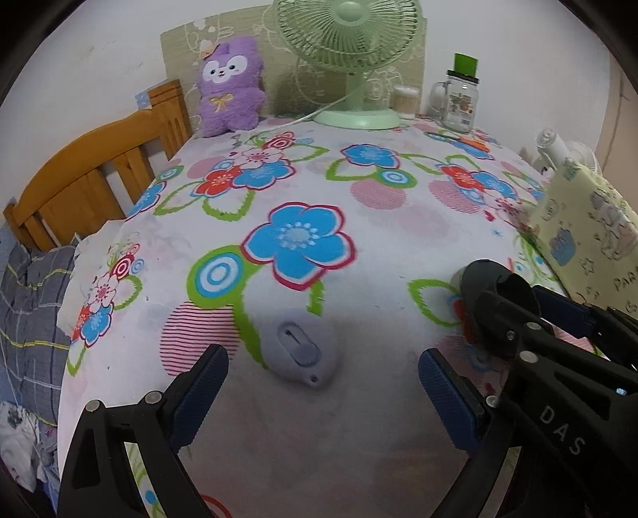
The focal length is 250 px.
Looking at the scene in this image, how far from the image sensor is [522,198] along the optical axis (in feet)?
0.78

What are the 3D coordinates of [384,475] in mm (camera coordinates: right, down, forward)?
(30, 93, 85)

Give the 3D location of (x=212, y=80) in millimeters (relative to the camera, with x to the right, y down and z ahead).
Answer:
(-201, -366, 307)

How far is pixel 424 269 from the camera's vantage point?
16.2cm

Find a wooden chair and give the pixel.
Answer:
(91, 179)

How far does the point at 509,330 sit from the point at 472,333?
0.04m

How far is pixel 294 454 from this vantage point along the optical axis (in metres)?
0.09

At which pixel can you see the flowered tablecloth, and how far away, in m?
[359,239], 0.182 m

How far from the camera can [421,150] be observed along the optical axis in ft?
1.00

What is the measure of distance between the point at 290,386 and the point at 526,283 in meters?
0.16

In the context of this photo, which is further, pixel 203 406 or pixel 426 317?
pixel 426 317

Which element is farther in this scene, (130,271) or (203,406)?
(130,271)

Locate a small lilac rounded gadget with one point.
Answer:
(303, 347)

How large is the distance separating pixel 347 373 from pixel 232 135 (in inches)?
17.38

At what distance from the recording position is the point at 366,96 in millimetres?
449

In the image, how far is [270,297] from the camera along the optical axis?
151mm

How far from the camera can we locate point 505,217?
0.20 m

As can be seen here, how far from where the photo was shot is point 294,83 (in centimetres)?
40.9

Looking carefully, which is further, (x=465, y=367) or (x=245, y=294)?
(x=245, y=294)

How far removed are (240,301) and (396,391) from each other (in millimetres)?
107
